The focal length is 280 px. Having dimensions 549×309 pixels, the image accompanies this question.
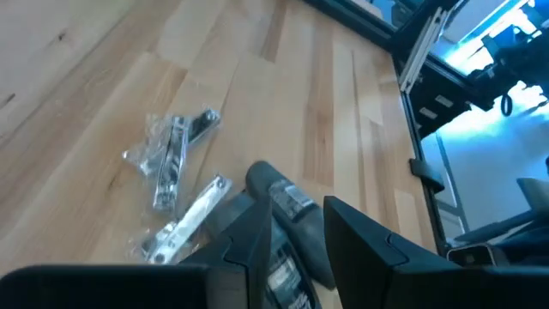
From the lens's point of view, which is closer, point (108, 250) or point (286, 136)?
point (108, 250)

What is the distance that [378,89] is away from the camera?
0.447 metres

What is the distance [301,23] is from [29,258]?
0.437 m

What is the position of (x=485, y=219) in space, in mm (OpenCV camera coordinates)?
(1392, 413, 1832)

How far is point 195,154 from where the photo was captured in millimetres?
235

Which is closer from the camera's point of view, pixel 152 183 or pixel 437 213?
pixel 152 183

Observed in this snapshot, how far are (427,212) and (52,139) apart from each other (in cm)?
38.0

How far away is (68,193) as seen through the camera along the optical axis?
0.179m

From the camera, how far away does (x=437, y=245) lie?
31.3 cm

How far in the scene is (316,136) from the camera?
31.9 cm

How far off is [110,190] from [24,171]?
0.049 meters

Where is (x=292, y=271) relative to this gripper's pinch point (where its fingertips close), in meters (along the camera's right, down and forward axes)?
(0.001, 0.057, 0.074)

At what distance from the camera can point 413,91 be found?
596mm

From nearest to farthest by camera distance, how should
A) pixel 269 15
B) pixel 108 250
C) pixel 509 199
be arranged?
pixel 108 250
pixel 269 15
pixel 509 199

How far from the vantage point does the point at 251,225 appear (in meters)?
0.077

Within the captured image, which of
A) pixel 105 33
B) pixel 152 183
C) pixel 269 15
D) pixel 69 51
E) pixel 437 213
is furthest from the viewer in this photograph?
pixel 269 15

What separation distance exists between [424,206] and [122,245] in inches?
12.88

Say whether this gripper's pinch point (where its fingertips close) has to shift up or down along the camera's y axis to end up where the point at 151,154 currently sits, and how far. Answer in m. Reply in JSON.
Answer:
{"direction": "up", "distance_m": 0.022}

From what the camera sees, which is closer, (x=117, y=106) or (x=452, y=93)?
(x=117, y=106)

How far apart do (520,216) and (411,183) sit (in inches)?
29.81

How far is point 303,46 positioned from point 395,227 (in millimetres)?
278

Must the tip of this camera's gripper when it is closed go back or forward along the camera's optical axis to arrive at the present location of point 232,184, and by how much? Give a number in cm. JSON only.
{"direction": "forward", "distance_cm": 11.5}

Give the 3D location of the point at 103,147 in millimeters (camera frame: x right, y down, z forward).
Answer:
(-128, -7, 204)

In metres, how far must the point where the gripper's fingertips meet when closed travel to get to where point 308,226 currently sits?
0.098

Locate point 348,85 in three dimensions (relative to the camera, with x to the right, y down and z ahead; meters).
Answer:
(0.107, -0.106, 0.412)

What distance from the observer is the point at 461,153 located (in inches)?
87.19

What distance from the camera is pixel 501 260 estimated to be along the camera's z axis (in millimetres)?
262
